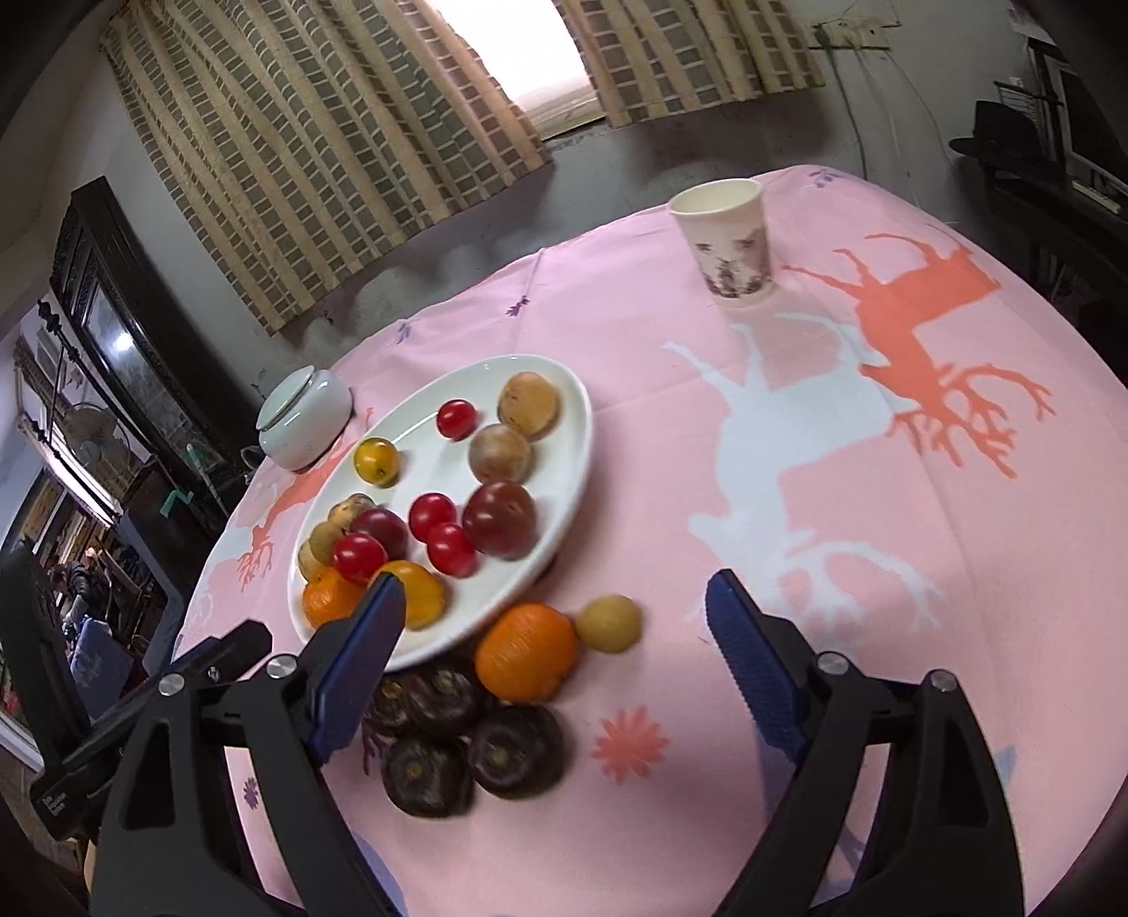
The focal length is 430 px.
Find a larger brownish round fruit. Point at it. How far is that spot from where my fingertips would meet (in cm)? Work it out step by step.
Where the fingertips would meet: pixel (562, 580), depth ≈ 12.9 cm
Larger brownish round fruit: pixel (499, 517), depth ≈ 21.2 cm
Ahead = object depth - fingertip depth = 21.2 - 12.9 = 8.3 cm
Right of the fingertips ≈ -3.0 cm
Down from the fingertips ≈ -0.8 cm
Straight-line distance = √(ahead² + right² + down²) = √(8.3² + (-3.0)² + (-0.8)²) = 8.9 cm
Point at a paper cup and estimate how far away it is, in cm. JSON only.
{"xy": [722, 224], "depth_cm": 23.9}
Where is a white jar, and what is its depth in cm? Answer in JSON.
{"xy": [307, 412], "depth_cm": 44.8}
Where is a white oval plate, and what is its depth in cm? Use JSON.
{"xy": [436, 463], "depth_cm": 33.2}
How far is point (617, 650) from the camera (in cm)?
17.0
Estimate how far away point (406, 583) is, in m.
0.21
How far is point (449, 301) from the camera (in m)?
0.58
